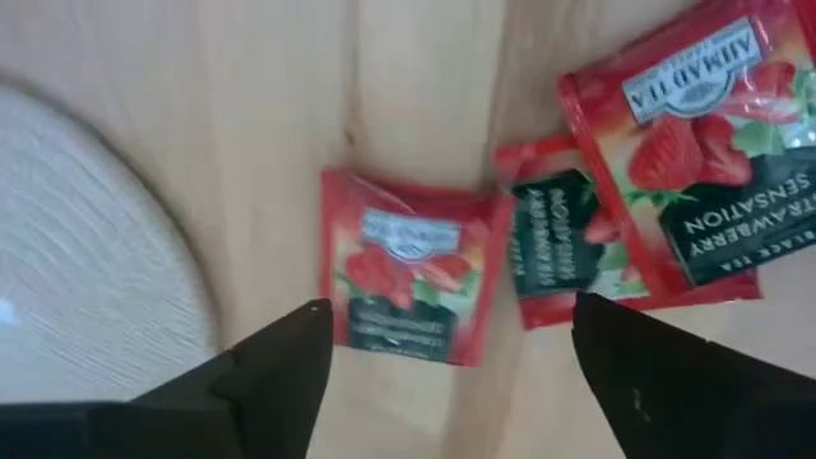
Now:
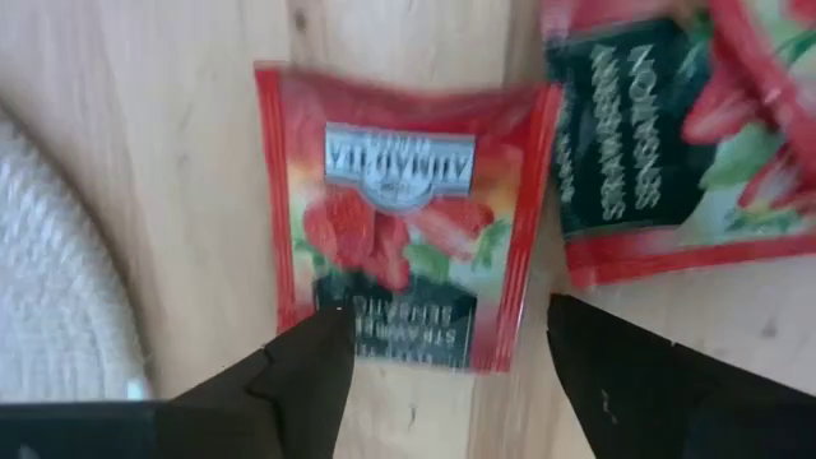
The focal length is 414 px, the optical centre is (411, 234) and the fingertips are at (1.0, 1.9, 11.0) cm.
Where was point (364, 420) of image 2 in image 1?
[375, 393]
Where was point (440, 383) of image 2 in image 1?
[430, 371]
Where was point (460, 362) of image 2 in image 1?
[444, 357]
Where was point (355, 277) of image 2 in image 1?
[375, 299]
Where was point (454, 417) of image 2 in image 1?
[439, 394]
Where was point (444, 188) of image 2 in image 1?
[439, 249]
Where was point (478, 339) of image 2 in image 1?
[456, 341]
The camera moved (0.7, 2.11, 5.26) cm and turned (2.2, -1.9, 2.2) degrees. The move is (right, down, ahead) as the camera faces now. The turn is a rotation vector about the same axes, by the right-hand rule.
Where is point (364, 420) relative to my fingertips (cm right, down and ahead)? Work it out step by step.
In image 1: (375, 393)
Lens distortion: small
Corrected for the turn = (375, 393) rotated by (-2.2, 1.9, -2.2) degrees = (395, 412)
Disparity in x = 395 - 364 = 31 px
Pixels from centre = 395 - 411 = -16 px
Depth = (focal length * move right - pixels from centre * move ahead) / disparity = (414 * 0.7 - (-16) * 5.26) / 31 = (289.8 - (-84.16)) / 31 = 373.96 / 31 = 12.1 cm
Right of the camera = (x - centre x) * depth / focal length = (364 - 411) * 12.1 / 414 = -1.4 cm
Down from the camera = (y - centre y) * depth / focal length = (420 - 234) * 12.1 / 414 = 5.4 cm
From the fingertips = (right, down, depth) - fingertips = (-1.4, 5.4, 12.1) - (1.0, 1.9, 11.0) = (-2.4, 3.5, 1.1) cm
Between the fingers? no
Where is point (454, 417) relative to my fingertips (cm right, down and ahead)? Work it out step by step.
In image 1: (439, 394)
Lens distortion: small
Corrected for the turn = (439, 394) rotated by (-2.2, 1.9, -2.2) degrees = (460, 412)
Disparity in x = 460 - 454 = 6 px, too small to triangulate
Estimated depth ~ 11.3 cm
Right of the camera = (x - centre x) * depth / focal length = (454 - 411) * 11.3 / 414 = 1.2 cm
Down from the camera = (y - centre y) * depth / focal length = (417 - 234) * 11.3 / 414 = 5.0 cm
From the fingertips = (right, down, depth) - fingertips = (1.2, 5.0, 11.3) - (1.0, 1.9, 11.0) = (0.2, 3.1, 0.3) cm
Between the fingers? no
